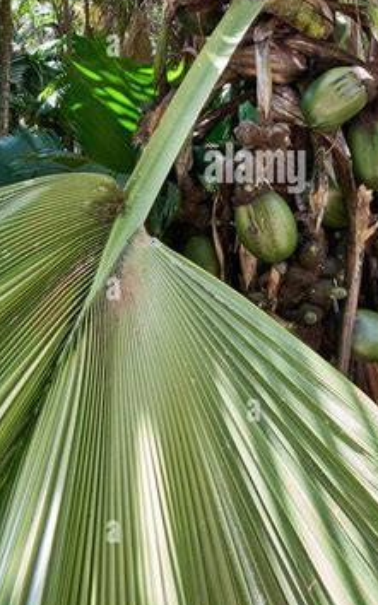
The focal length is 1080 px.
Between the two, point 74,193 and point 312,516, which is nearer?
point 312,516

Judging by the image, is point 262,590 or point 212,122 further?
point 212,122

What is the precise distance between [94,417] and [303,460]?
236 mm

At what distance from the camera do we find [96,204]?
64.9 inches

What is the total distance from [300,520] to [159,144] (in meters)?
0.76

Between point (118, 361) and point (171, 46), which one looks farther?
point (171, 46)

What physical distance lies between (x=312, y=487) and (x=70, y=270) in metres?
0.56

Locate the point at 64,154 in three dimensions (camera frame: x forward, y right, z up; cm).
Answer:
(290, -33, 40)

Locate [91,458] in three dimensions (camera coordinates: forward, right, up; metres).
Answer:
(1.09, -0.10, -0.15)

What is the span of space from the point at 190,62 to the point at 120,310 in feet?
2.43

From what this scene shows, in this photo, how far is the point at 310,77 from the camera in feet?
6.06

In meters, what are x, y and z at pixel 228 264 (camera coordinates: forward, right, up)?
(1.83, 0.07, 0.07)

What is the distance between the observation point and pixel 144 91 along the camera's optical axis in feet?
9.47

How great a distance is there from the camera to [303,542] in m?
0.96

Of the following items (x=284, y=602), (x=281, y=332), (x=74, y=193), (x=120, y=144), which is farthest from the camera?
(x=120, y=144)

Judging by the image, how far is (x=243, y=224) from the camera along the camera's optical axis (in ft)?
5.53

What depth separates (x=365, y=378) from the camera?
1875 mm

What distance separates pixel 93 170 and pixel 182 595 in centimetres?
180

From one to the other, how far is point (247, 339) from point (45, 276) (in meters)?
0.33

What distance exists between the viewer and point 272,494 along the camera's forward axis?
101 cm

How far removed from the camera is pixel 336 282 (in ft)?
6.02

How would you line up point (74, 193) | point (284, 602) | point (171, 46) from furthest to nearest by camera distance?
point (171, 46)
point (74, 193)
point (284, 602)

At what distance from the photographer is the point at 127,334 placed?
4.31ft
